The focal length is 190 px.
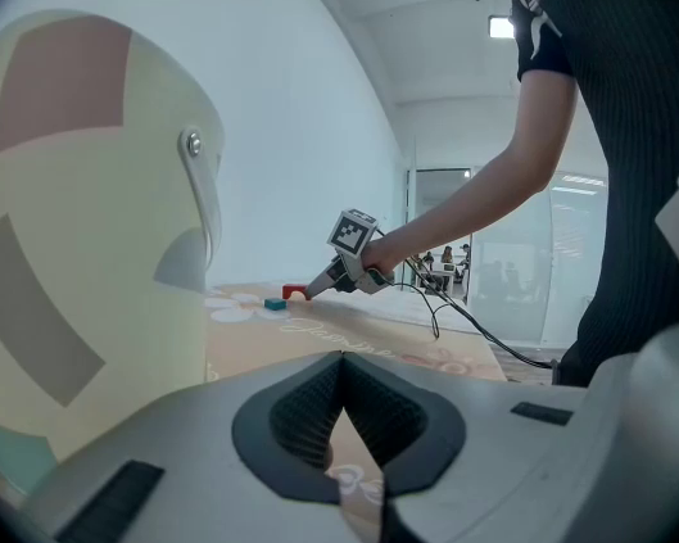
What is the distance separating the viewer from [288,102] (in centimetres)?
57.7

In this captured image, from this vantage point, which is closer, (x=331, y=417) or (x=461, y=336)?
(x=331, y=417)

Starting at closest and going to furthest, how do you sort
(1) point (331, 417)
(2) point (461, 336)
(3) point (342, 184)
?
(1) point (331, 417) < (2) point (461, 336) < (3) point (342, 184)

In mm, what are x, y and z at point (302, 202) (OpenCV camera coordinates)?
(-155, -285, 760)

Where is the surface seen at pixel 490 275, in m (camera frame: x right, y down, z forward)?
(1.900, 0.086, 2.073)

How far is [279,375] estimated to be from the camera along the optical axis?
0.258 ft

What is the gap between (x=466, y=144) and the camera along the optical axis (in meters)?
2.008

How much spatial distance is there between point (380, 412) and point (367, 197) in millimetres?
1433

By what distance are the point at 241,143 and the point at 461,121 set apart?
297.7 centimetres

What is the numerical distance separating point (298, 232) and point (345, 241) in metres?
0.477

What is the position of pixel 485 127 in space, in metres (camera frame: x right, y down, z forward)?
(1.992, -1.905, 1.812)

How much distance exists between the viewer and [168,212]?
6.4 cm

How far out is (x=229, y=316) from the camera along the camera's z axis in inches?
11.30

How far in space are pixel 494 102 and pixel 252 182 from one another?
3.333 metres

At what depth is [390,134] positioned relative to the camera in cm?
174.8

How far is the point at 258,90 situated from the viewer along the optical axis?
0.461 metres

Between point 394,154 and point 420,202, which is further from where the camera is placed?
point 420,202

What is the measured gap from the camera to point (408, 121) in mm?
2250

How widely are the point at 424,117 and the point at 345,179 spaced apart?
91.15 inches

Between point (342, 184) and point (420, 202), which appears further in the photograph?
point (420, 202)

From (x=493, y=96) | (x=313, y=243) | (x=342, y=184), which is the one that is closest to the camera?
(x=313, y=243)

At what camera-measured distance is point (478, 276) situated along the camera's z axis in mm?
2150

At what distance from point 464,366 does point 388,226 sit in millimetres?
1825
